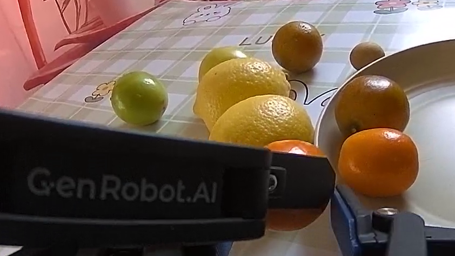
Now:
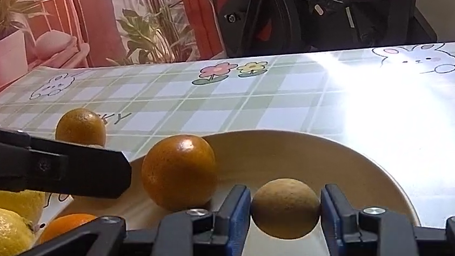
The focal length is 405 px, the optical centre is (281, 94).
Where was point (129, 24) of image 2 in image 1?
out of view
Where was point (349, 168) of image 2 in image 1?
out of view
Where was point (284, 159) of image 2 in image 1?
out of view
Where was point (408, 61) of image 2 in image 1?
out of view
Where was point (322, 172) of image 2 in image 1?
out of view
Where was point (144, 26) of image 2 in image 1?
out of view
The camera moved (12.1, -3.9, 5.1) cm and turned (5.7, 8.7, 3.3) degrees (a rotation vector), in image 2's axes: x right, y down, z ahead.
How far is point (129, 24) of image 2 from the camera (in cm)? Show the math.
Same point in image 1: out of view, so can't triangulate
Depth ≈ 95.1 cm
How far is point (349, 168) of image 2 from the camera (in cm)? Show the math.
Same point in image 1: out of view, so can't triangulate
Depth ≈ 19.8 cm
